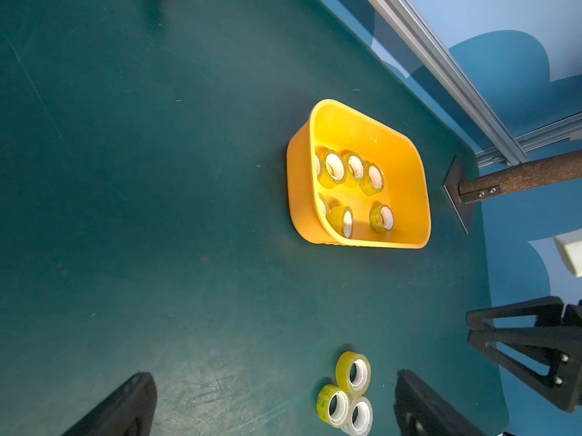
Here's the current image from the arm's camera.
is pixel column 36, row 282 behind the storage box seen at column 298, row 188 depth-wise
no
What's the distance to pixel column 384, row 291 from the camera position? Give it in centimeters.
39.5 centimeters
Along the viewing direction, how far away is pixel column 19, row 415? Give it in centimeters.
14.3 centimeters
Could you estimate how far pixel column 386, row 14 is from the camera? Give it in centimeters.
42.1 centimeters
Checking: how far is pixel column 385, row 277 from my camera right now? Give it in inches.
15.9 inches
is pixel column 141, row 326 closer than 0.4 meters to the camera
yes
